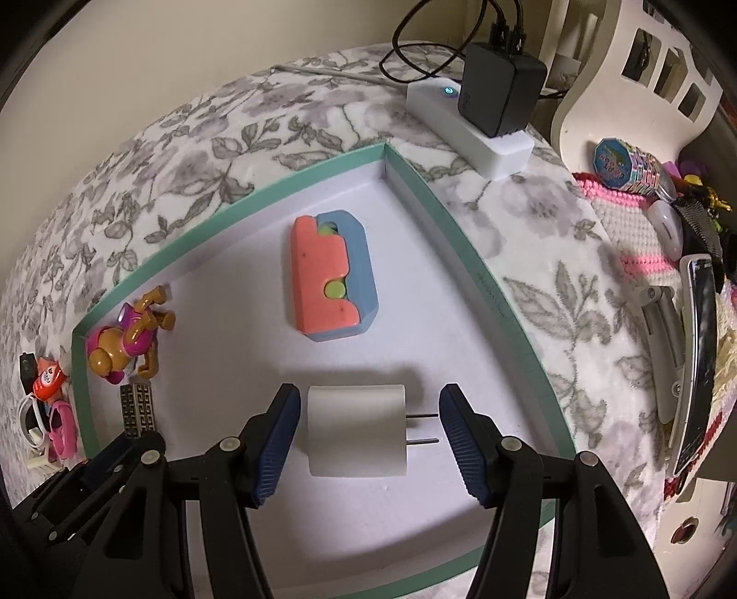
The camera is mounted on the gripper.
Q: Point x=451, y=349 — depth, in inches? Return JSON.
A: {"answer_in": 5.7}
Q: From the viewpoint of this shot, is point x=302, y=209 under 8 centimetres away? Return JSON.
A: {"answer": false}
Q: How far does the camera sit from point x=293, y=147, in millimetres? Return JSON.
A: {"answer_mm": 200}
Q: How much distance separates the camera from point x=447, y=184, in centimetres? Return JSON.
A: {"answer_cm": 17.7}
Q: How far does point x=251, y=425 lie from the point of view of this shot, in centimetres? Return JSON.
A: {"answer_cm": 8.3}
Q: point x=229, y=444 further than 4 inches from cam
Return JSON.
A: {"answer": false}
